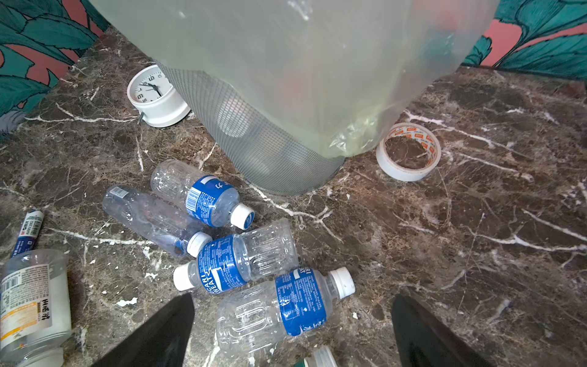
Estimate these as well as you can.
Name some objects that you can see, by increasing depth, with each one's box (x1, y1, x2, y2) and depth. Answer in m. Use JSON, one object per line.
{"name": "translucent plastic bag", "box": [92, 0, 498, 158], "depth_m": 0.117}
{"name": "clear plastic bottle", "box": [216, 267, 355, 356], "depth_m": 0.228}
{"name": "clear plastic bottle", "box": [174, 218, 299, 294], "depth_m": 0.248}
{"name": "clear plastic bottle", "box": [151, 159, 254, 230], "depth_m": 0.281}
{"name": "clear plastic bottle", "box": [102, 184, 212, 258], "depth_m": 0.292}
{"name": "white tape roll", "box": [376, 123, 441, 182], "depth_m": 0.339}
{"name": "white alarm clock", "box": [127, 65, 190, 128], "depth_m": 0.405}

